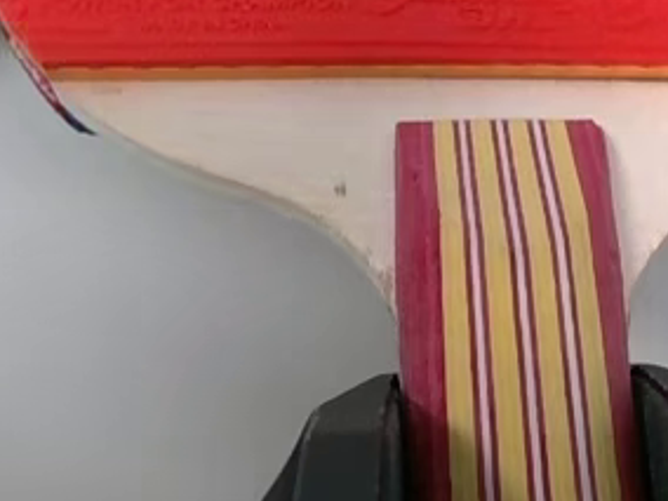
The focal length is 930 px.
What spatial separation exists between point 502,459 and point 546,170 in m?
0.035

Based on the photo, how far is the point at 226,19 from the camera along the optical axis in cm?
11.4

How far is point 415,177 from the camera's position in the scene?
101 millimetres

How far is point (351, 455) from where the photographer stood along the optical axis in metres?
0.074

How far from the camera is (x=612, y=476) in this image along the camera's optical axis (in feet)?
0.263

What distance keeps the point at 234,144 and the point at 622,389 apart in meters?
0.052

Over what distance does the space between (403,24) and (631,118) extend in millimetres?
30

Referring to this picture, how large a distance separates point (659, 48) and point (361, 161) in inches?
1.59

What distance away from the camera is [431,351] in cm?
8.8

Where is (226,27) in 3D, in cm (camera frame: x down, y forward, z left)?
(-2.6, 11.3, 1.2)

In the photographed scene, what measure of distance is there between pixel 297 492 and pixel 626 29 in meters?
0.075

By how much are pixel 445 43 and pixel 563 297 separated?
38mm

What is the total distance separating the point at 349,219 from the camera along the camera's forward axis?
4.15 inches

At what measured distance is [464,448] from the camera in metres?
0.082

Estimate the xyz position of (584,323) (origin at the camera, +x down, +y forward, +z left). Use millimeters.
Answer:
(7, 89, -24)

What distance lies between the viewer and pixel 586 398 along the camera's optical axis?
0.084m

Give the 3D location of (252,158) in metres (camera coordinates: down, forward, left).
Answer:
(-0.010, 0.109, 0.009)

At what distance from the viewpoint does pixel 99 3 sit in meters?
0.114
